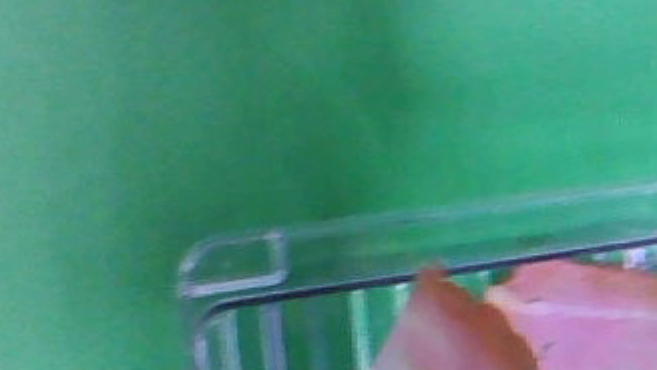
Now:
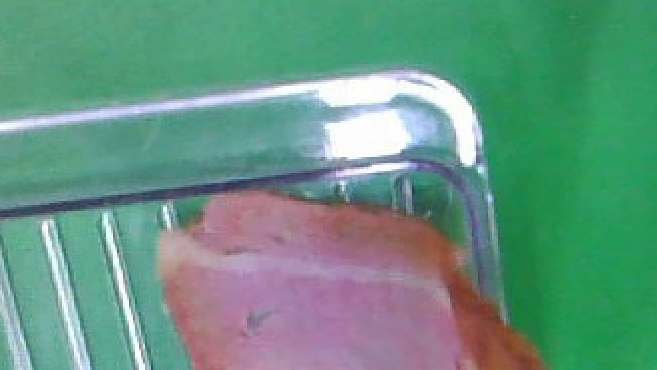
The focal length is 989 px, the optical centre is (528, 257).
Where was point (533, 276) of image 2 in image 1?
out of view
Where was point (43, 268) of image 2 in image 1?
[386, 317]
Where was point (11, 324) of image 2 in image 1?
[356, 360]
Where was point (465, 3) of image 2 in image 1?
out of view
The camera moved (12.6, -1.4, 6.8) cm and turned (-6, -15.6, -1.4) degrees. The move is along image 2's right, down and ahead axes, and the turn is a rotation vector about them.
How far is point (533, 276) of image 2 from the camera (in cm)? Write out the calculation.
Match in image 1: out of view, so can't triangulate
Estimated depth ≈ 19.5 cm
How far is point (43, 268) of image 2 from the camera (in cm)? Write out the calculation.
Match in image 1: (386, 317)
Lens distortion: small
With the camera's turn undone = (386, 317) rotated by (6, 15.6, 1.4) degrees = (657, 213)
Parallax in x = 657 − 43 = 614 px
Pixels from centre = 657 − 528 = 129 px
Depth = (focal length × move right − pixels from centre × move ahead) / parallax = (989 × 12.6 − 129 × 6.8) / 614 = (12461.4 − 877.2) / 614 = 11584.2 / 614 = 18.9 cm
